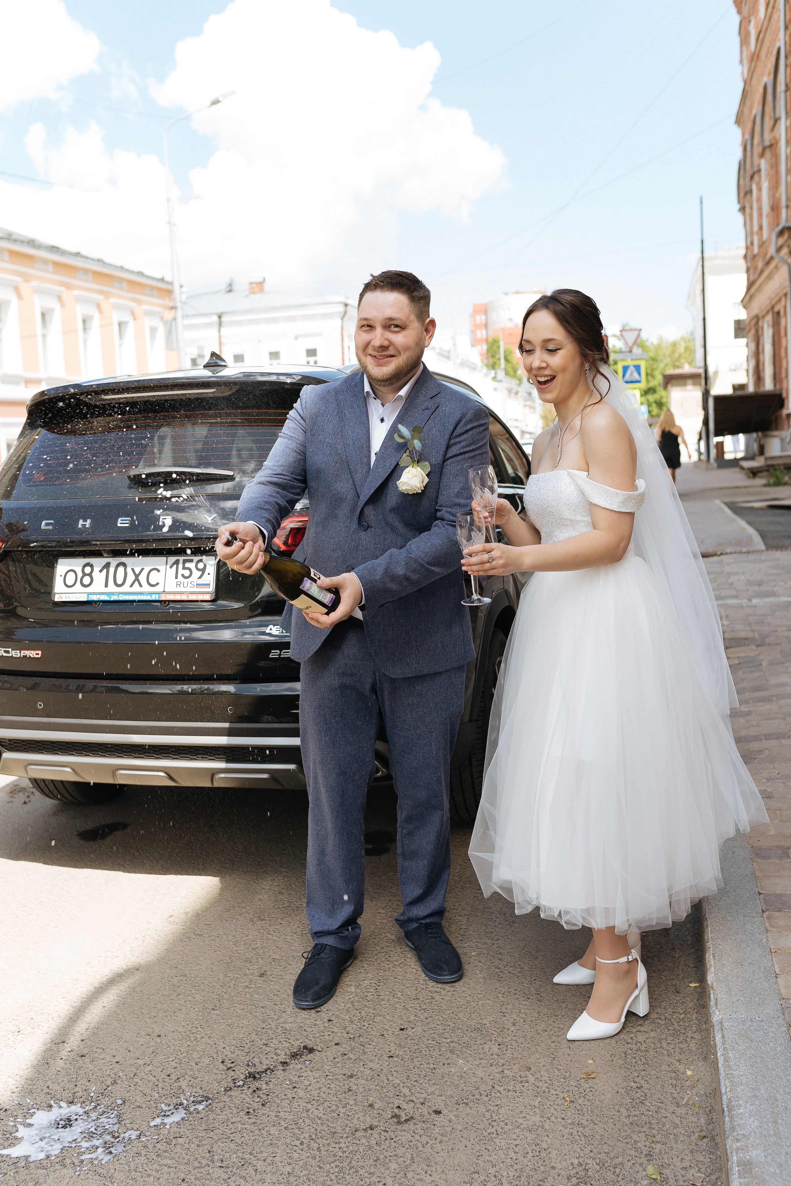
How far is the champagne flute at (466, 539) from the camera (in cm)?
257.0
